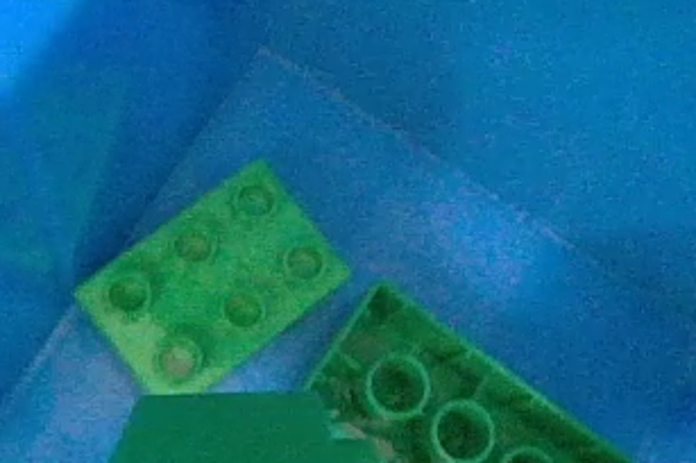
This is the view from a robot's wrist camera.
Does the green brick at column 198, row 298 come in wider than 1.6 cm?
A) Yes
B) No
A
Tell me: right or left, which way does the green brick at column 198, row 298 have to move to be centred across the width of the photo?
A) right
B) left
A
